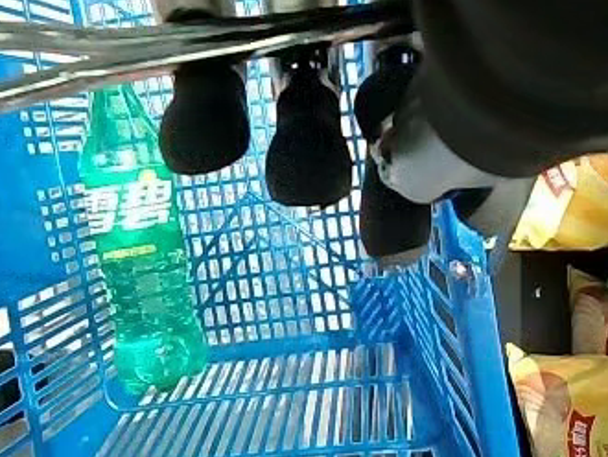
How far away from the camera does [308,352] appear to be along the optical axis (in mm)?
448

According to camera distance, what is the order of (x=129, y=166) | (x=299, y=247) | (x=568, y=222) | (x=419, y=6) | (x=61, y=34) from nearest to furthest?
(x=419, y=6)
(x=61, y=34)
(x=129, y=166)
(x=299, y=247)
(x=568, y=222)

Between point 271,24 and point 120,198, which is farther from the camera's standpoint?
point 120,198

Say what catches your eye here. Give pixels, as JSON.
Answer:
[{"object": "green bottle", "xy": [139, 236]}]

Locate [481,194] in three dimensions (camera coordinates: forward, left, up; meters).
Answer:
(0.122, -0.038, 0.007)

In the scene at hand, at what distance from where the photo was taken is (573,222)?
569mm

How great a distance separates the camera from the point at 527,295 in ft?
2.100

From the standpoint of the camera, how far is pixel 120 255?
0.346m

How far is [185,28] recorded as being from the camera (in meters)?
0.114

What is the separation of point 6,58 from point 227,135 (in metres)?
0.253

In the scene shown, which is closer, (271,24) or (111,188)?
(271,24)

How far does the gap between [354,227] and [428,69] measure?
0.358 metres

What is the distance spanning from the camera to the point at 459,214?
0.131m

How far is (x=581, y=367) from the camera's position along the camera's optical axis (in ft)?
1.746

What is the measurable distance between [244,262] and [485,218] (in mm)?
332

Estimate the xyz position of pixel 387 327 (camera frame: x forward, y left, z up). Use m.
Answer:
(0.444, -0.064, -0.076)

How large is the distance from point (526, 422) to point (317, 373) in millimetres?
235

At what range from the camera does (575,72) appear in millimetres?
64
